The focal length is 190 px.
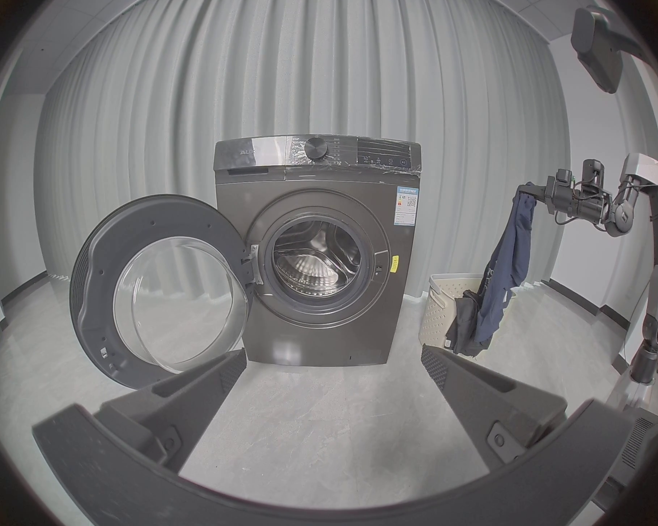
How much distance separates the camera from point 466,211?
108.3cm

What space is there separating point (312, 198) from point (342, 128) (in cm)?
66.8

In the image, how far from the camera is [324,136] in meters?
0.44

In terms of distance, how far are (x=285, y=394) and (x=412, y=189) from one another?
0.82 meters

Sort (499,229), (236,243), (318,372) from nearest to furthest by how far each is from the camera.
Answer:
1. (236,243)
2. (318,372)
3. (499,229)

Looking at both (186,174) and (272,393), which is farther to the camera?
(186,174)

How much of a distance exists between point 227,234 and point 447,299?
77.1 cm

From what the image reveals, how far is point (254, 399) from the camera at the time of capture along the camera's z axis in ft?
1.91

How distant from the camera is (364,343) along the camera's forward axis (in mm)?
686

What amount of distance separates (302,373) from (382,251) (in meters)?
0.59

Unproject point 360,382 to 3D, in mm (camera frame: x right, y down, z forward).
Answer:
(124, 481, 680)

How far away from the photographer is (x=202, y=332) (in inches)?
34.16

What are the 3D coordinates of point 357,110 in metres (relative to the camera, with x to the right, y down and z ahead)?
(0.154, -0.820, 0.827)

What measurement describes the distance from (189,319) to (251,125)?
116.8 cm

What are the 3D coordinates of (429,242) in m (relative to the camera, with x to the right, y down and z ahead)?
(0.635, -0.129, 1.100)

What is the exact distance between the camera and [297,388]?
64.9cm

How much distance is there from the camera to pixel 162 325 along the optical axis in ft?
2.82

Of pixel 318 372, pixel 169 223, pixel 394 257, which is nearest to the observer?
pixel 169 223

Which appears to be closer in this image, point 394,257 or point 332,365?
point 394,257

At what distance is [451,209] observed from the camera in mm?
1048

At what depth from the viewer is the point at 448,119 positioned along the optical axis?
827 mm

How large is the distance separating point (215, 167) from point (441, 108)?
1.22 m

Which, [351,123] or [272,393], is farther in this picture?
[351,123]
